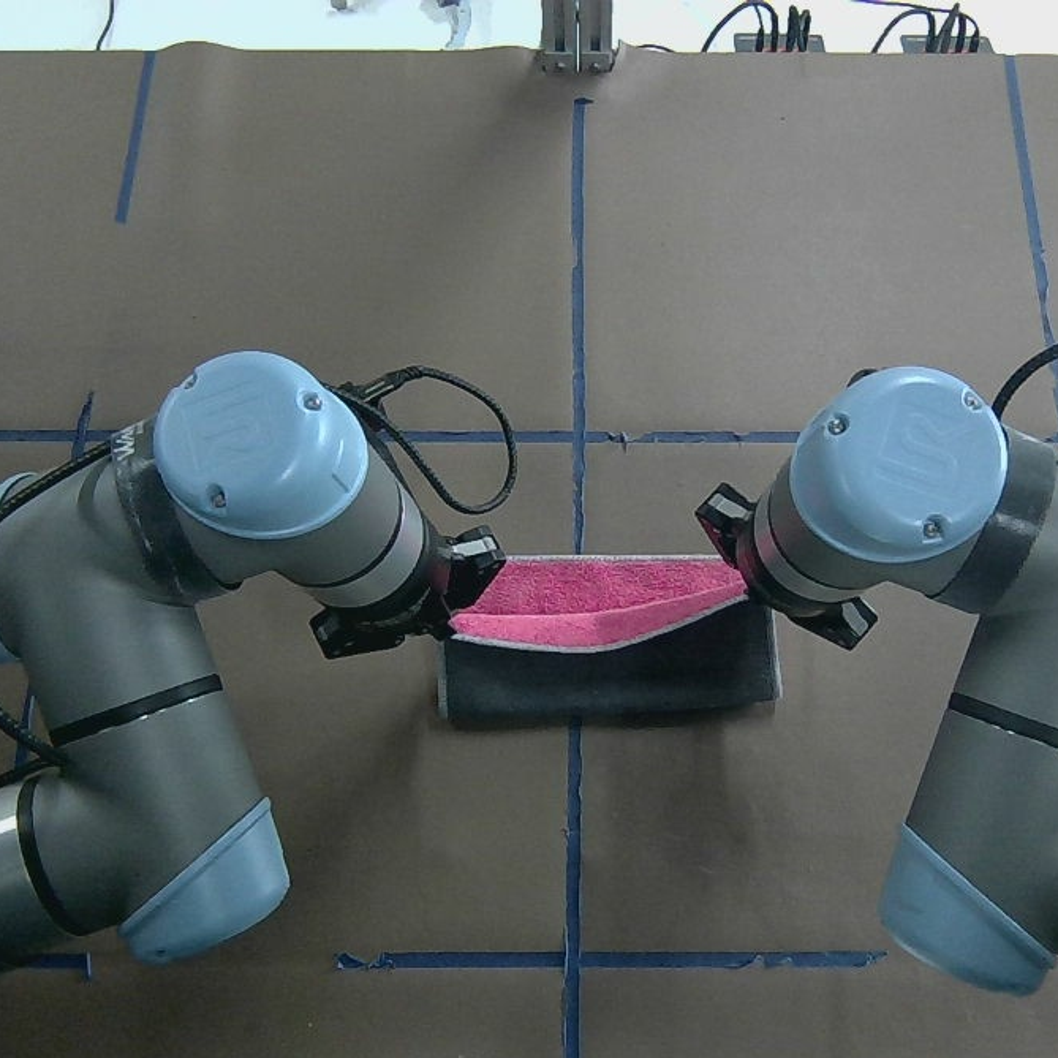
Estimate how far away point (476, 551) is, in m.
0.68
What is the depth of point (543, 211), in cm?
97.7
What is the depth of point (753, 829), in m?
0.79
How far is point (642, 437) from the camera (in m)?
0.90
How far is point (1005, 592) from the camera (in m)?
0.46
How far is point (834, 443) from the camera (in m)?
0.43
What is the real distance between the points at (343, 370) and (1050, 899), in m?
0.68
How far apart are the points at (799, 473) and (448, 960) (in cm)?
46.3
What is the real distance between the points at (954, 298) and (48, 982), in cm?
86.7
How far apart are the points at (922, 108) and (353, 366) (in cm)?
57.3
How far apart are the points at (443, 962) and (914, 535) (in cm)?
49.1
